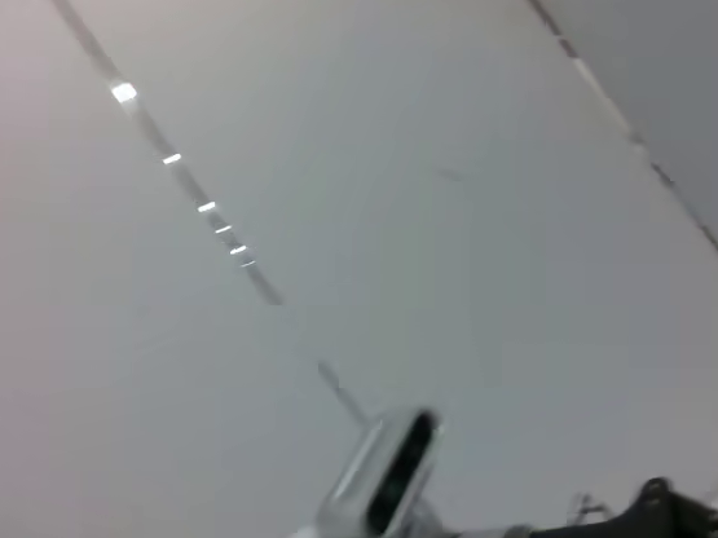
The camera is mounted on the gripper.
At what distance from the camera does the point at <575, 194> appear, in cm? -> Estimated at 82.8cm.
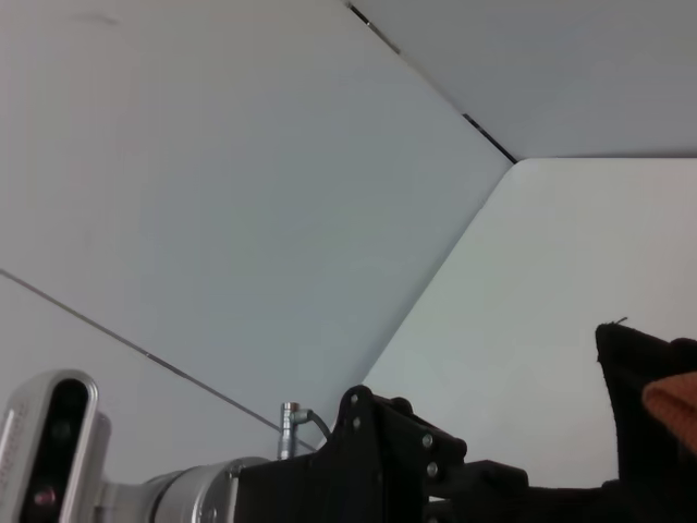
At what distance from the camera does the point at <158, 123> appear, in cm? -> Estimated at 62.6cm.
